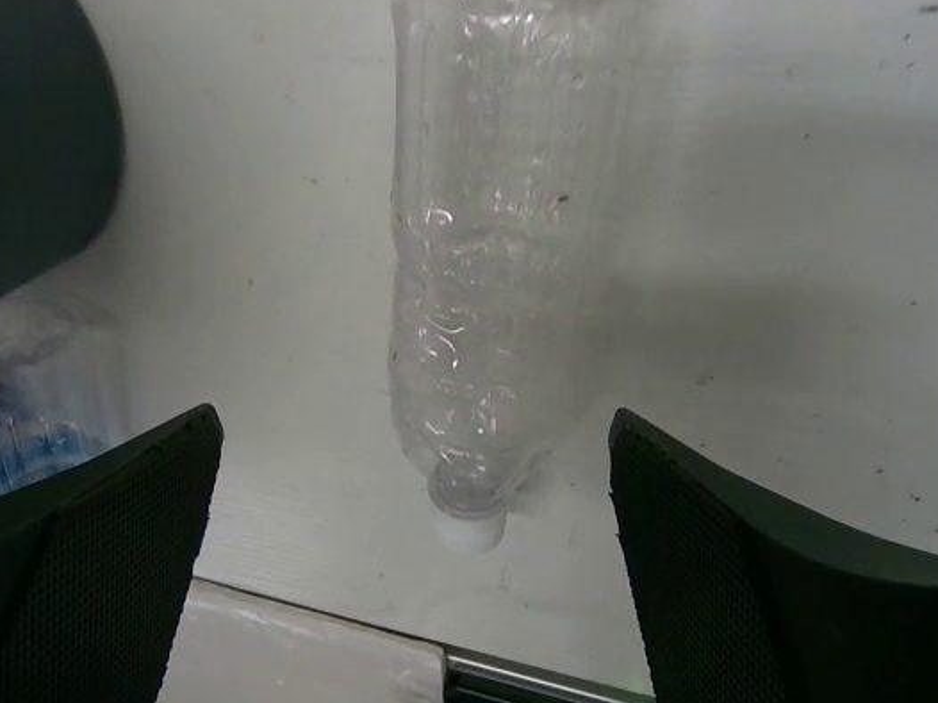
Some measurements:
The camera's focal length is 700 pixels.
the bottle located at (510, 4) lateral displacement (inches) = right by 1.0
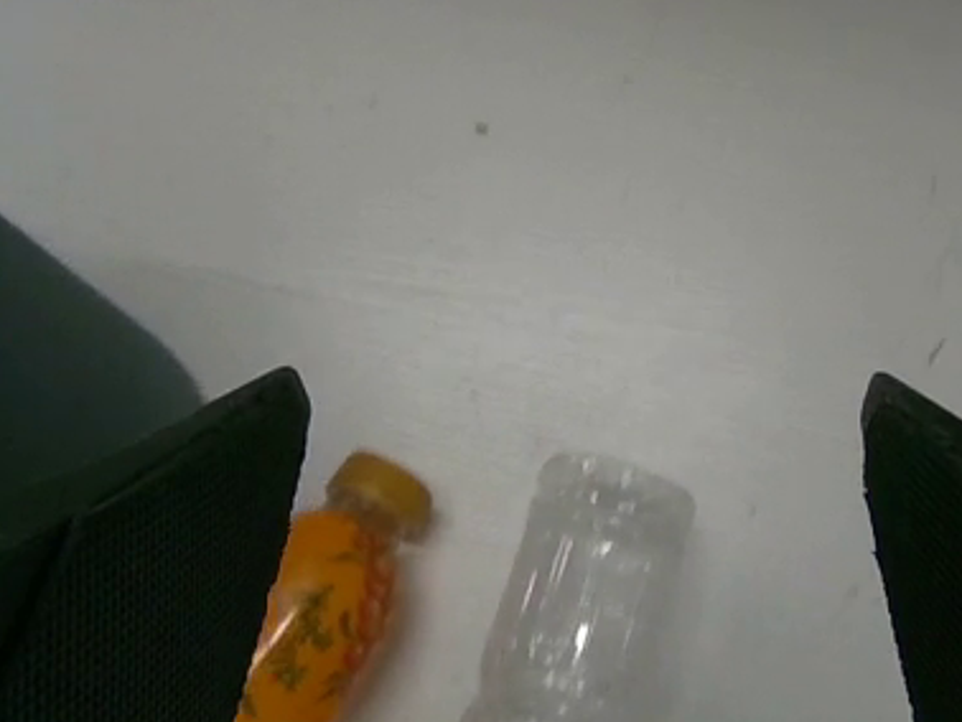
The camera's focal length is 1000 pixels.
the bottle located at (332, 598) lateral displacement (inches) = left by 3.8
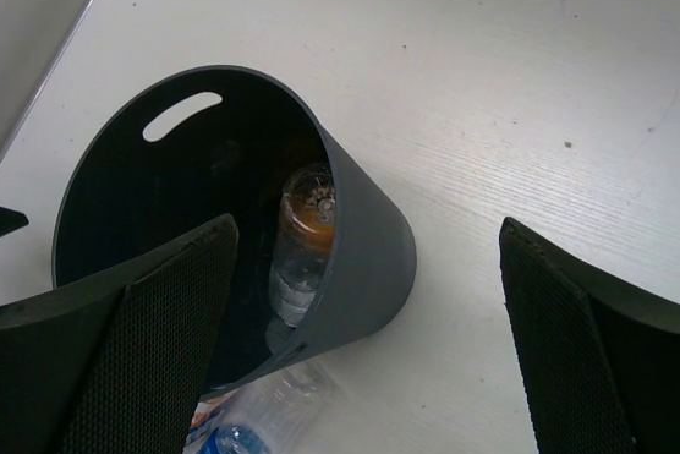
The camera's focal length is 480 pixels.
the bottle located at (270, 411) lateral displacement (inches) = left by 4.3
